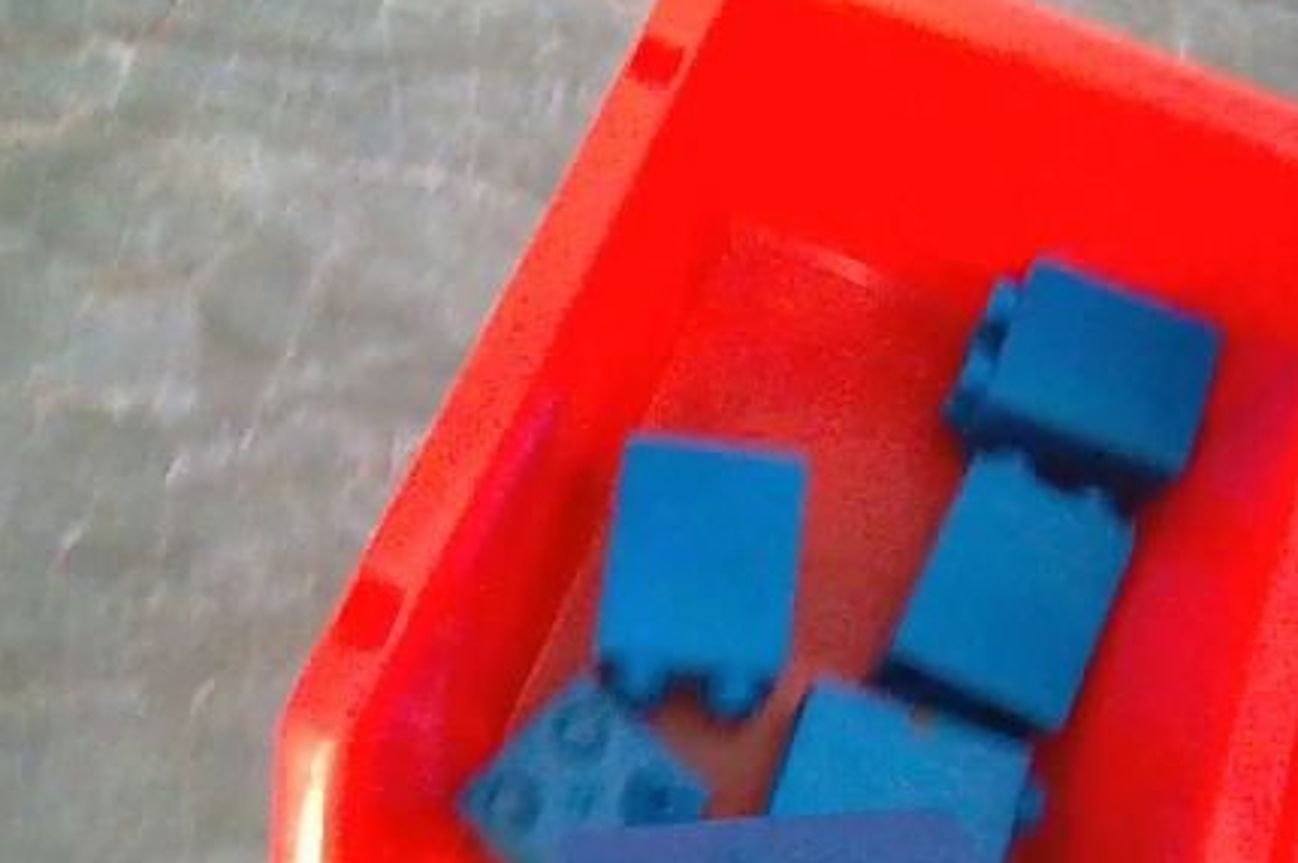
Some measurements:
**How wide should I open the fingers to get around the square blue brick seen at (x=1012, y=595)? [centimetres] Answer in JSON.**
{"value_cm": 3.2}

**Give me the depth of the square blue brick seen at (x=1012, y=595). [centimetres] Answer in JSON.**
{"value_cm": 20.1}

